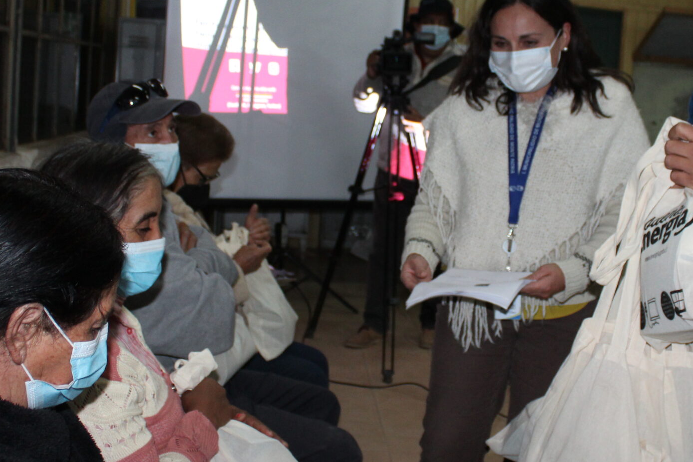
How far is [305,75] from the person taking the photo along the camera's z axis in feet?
15.2

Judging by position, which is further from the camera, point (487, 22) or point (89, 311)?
point (487, 22)

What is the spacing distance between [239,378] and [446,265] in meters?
0.73

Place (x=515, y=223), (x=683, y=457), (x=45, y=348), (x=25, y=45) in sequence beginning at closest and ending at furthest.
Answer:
1. (x=45, y=348)
2. (x=683, y=457)
3. (x=515, y=223)
4. (x=25, y=45)

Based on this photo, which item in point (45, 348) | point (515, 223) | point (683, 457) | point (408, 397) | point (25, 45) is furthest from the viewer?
point (25, 45)

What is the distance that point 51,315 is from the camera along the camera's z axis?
1.01 meters

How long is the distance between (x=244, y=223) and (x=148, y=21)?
5.51ft

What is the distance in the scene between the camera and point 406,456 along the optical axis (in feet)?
9.96

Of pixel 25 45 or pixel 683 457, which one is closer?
pixel 683 457

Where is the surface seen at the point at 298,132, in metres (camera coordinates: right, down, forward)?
(-0.27, -0.56, 4.65)

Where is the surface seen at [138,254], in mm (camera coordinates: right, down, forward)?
(-412, 46, 1676)

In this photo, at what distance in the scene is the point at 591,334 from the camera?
1.41 m

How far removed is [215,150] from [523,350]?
1453mm

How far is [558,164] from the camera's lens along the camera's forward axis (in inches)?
72.1

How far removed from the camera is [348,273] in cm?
623

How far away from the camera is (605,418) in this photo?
4.39 ft

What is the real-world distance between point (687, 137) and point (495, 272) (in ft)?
2.01

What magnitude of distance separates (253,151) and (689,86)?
12.0ft

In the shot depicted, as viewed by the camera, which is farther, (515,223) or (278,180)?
(278,180)

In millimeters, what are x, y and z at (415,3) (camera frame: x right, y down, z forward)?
(585, -1940, 6895)

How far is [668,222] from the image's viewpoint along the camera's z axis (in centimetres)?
131

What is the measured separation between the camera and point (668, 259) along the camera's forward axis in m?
1.27

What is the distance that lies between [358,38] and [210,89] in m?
0.95
